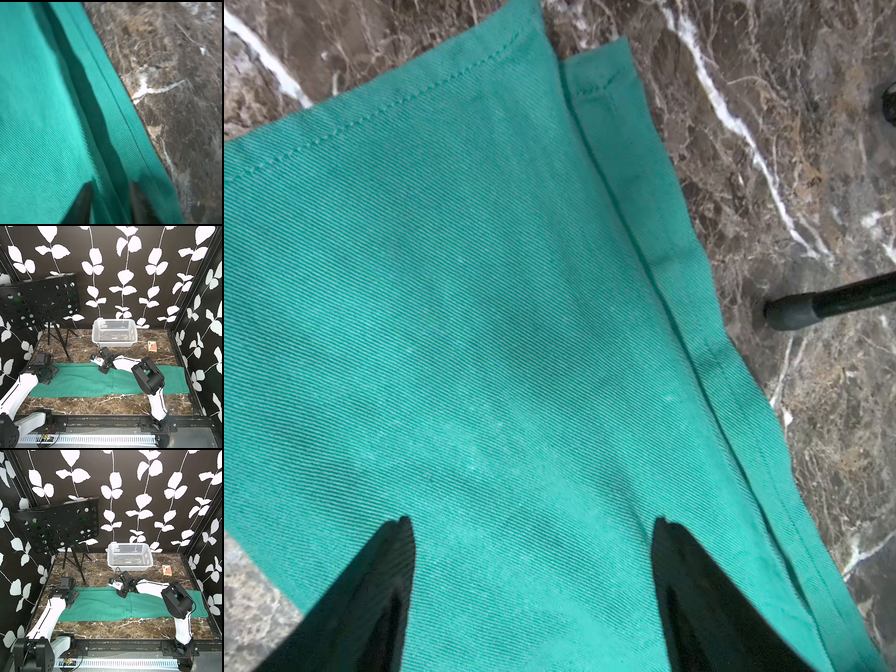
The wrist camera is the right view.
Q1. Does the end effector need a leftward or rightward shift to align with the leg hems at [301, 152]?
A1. Left.

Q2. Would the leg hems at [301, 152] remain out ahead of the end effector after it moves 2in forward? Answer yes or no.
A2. Yes.

